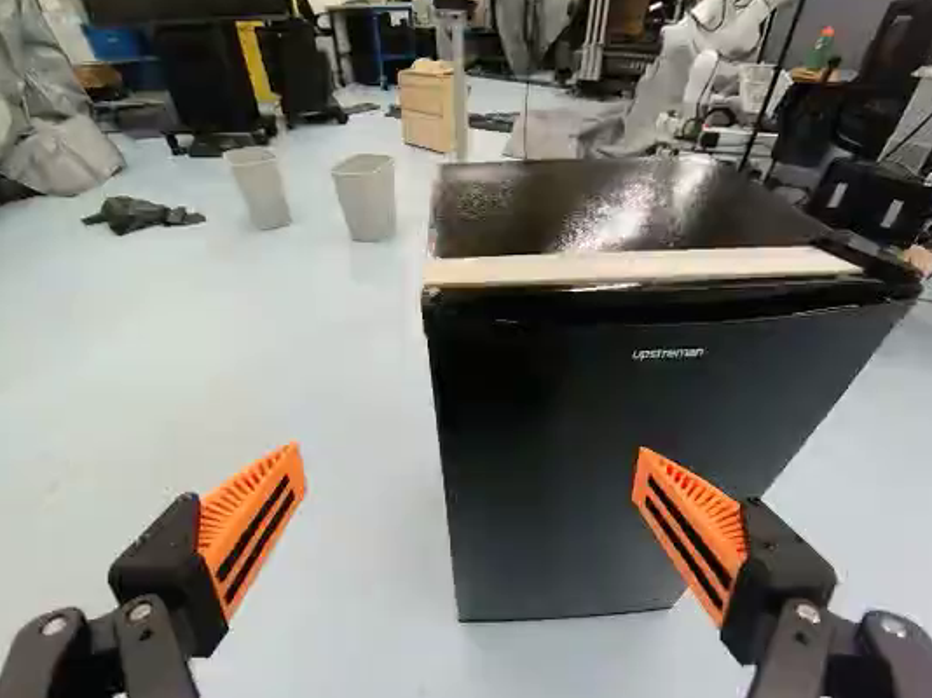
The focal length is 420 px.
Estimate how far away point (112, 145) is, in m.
3.51
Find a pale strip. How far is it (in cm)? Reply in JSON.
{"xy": [650, 266], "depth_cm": 41.1}
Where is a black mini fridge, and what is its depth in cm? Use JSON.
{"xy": [650, 381], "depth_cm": 43.8}
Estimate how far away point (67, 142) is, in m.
3.11
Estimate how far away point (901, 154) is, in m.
1.43
